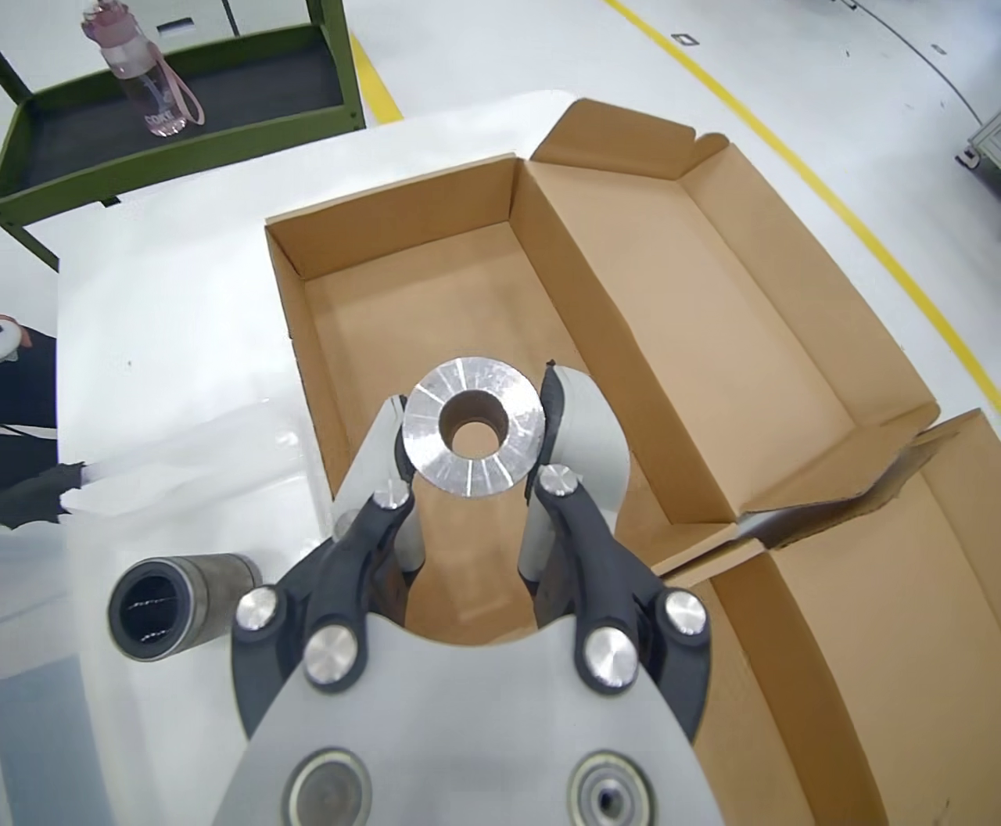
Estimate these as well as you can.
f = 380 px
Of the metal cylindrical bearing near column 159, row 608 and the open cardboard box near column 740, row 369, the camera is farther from the open cardboard box.
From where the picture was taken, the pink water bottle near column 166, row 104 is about 63.7 cm away.
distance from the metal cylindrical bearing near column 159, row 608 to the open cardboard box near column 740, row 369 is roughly 40.8 cm
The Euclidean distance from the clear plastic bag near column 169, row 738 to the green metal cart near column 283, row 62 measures 111.3 cm.
